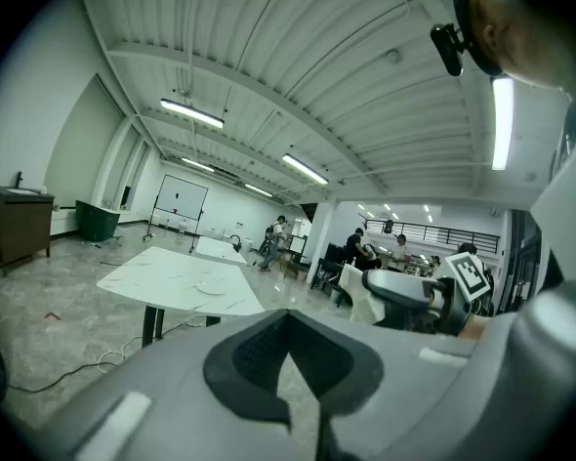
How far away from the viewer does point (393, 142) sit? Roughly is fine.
6 ft.
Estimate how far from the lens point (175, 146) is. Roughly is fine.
12 ft.
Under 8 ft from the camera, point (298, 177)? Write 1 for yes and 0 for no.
0
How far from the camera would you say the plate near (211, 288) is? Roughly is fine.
2 ft.
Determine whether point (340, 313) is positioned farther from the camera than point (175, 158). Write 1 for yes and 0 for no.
0
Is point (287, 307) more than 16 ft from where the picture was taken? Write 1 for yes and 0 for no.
0
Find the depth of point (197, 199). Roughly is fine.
12 ft.
